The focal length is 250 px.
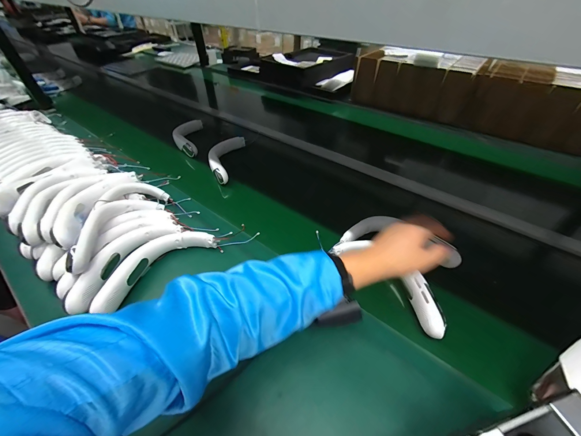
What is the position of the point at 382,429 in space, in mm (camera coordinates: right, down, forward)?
(122, 281, 334)

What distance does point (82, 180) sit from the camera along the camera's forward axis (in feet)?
2.026

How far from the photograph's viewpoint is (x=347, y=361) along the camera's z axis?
400 millimetres

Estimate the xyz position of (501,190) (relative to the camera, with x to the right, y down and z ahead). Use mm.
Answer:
(923, -119, 1104)

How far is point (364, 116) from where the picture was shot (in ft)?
4.009

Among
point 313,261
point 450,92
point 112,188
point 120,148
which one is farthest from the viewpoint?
point 450,92

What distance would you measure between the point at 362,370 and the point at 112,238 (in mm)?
546

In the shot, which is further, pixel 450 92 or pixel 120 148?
pixel 450 92

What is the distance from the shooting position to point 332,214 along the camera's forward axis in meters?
1.077

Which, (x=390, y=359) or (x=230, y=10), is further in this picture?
(x=230, y=10)

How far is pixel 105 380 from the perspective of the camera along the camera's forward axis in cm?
19.5

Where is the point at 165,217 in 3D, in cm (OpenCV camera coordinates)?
(-29.1, -0.1, 58.8)

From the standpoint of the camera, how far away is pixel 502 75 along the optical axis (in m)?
0.861

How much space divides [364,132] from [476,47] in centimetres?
68.1

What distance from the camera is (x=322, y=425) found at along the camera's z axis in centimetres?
34.3

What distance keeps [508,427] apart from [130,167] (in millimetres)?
838

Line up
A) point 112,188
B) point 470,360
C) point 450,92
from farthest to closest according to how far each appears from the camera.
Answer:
point 450,92
point 112,188
point 470,360

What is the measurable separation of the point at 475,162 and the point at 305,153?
0.790 m

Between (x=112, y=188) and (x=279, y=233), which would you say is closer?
(x=112, y=188)

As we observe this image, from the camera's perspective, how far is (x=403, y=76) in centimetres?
101.2

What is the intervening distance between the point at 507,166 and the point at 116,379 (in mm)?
1385

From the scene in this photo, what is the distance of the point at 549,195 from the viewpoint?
0.960 meters

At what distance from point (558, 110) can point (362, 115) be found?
672mm
